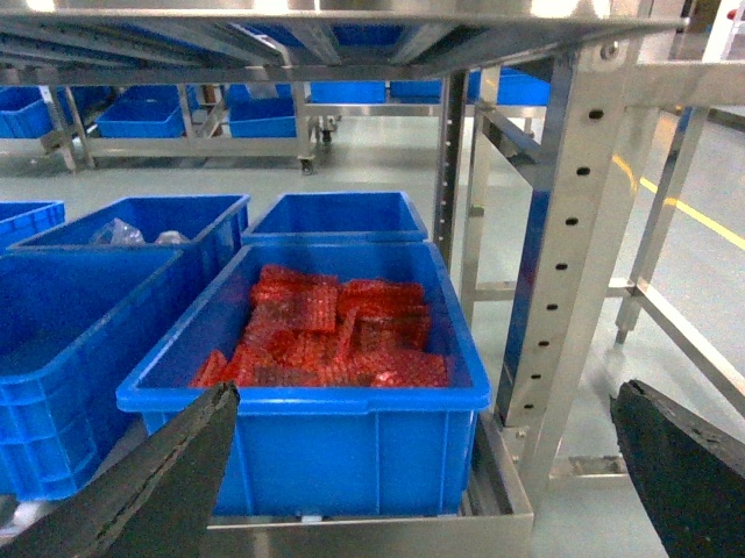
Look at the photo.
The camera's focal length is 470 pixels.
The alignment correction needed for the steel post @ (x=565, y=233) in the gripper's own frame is 16.3 cm to the right and 10.9 cm down.
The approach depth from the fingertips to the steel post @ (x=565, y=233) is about 34.2 cm.
